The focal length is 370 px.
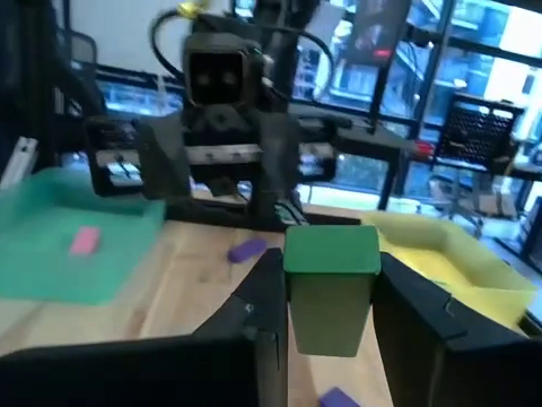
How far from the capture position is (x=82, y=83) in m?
0.601

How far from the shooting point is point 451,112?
2.189 metres

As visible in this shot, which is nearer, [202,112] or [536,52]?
[202,112]

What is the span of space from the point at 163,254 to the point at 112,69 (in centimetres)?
333.5

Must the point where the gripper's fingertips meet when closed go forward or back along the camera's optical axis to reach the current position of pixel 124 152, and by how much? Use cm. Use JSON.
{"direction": "forward", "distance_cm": 15.8}

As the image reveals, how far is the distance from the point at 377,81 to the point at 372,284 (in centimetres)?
147.2

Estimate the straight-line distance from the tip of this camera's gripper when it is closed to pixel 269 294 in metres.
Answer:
0.038

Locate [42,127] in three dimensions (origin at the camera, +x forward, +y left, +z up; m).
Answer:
(0.600, 0.348, 0.117)

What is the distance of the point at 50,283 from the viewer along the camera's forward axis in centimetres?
40.7

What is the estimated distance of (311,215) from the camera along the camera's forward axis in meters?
0.734

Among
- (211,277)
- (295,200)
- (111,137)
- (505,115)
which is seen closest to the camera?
(111,137)

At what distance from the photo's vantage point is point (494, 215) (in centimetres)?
399.6

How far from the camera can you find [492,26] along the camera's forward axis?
11.085 ft

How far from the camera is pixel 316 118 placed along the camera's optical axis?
0.288 m

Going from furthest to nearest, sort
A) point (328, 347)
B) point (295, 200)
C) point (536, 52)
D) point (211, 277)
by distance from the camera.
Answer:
1. point (536, 52)
2. point (295, 200)
3. point (211, 277)
4. point (328, 347)

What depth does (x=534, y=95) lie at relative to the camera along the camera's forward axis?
3581 millimetres

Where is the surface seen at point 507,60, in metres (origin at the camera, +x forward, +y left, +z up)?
(3.478, -2.414, 1.462)

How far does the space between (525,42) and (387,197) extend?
2.345 meters

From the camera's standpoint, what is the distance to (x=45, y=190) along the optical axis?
1.984 feet

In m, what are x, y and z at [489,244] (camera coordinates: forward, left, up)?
(3.465, -2.203, -0.418)

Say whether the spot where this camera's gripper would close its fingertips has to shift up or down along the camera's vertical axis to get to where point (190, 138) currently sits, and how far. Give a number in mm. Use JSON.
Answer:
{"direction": "up", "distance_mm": 65}

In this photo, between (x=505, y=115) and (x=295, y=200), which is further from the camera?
(x=505, y=115)

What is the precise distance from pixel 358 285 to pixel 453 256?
0.653m

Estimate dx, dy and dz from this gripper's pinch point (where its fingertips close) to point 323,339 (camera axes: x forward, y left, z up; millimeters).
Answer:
(4, 6, -23)

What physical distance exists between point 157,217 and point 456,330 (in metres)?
0.561

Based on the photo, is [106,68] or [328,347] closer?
[328,347]

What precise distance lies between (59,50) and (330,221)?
1.717 feet
